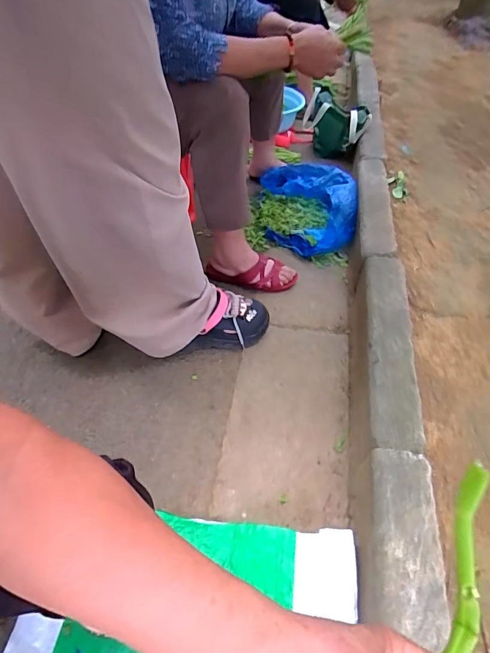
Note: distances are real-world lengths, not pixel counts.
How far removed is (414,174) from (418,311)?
0.764 metres

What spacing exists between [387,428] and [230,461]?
11.67 inches

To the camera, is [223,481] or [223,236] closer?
[223,481]

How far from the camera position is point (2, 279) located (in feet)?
2.281

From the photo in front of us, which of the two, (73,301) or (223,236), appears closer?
(73,301)

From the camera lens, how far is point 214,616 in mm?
217

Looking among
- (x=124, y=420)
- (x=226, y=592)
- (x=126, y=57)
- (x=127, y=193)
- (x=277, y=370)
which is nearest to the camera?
(x=226, y=592)

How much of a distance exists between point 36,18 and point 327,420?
2.580 feet

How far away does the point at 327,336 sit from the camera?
98.4cm

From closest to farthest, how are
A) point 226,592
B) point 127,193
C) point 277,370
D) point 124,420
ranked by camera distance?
point 226,592
point 127,193
point 124,420
point 277,370

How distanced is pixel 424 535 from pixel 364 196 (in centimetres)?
92.7

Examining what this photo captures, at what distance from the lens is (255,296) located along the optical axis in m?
1.034

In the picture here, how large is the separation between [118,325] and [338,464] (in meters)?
0.502

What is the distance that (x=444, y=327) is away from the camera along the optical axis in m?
0.988

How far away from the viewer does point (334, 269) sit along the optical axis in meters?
1.135

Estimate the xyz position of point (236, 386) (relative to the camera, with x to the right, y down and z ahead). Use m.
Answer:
(-0.018, 0.134, 0.881)

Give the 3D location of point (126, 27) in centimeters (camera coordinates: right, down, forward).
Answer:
(-13.2, -33.2, 44.2)

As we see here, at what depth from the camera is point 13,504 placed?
0.222 metres

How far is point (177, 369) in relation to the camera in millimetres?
905

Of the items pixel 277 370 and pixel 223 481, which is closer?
pixel 223 481

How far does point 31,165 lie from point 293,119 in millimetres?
1318

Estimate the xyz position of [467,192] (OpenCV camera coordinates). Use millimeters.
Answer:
(805, -486, 1435)

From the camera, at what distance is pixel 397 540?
0.576 metres
